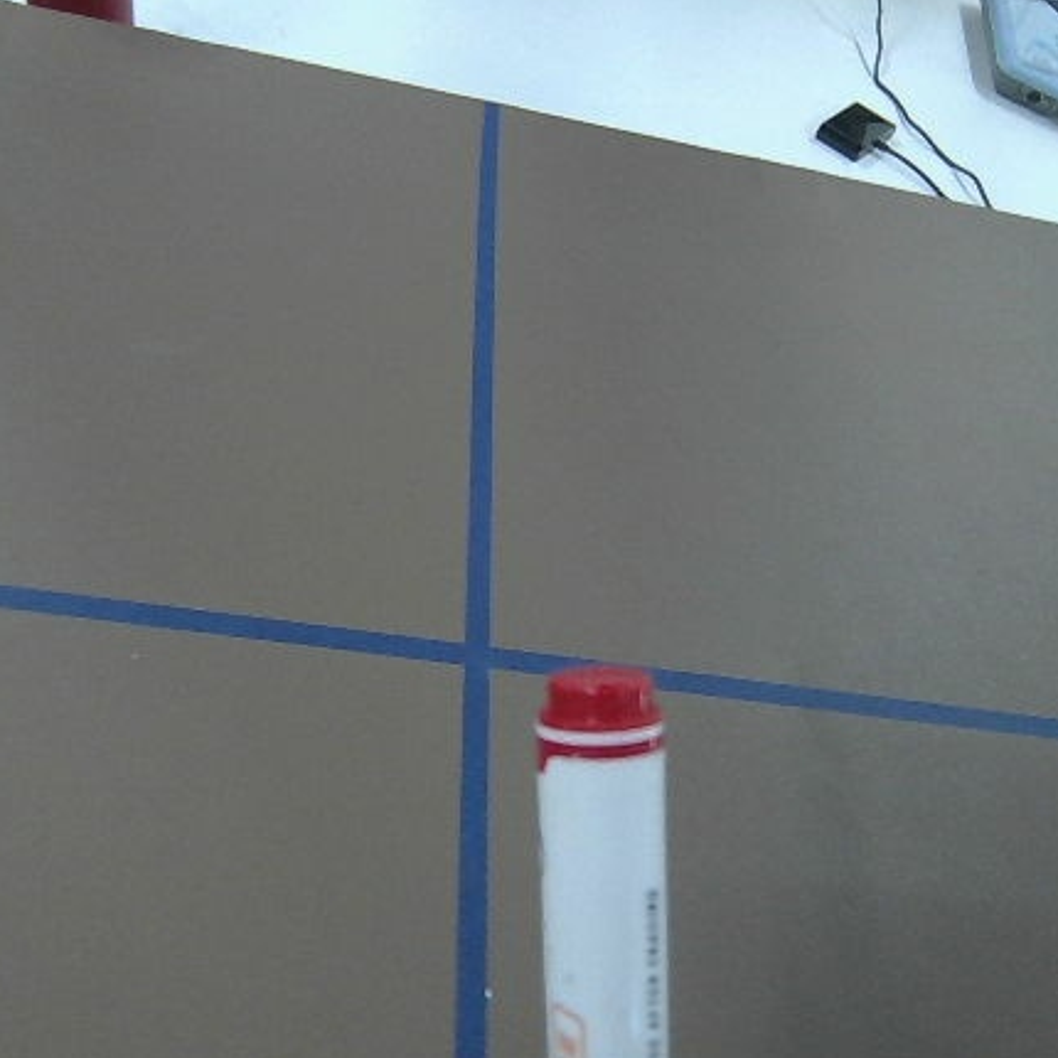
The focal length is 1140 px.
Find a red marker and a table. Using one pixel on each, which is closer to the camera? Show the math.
Red marker: pixel (601, 936), depth ≈ 16.2 cm
Table: pixel (109, 441), depth ≈ 49.0 cm
Comparison: 16.2 < 49.0
Closer to the camera: red marker
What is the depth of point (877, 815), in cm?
45.6
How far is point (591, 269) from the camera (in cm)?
64.2
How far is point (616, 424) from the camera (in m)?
0.57
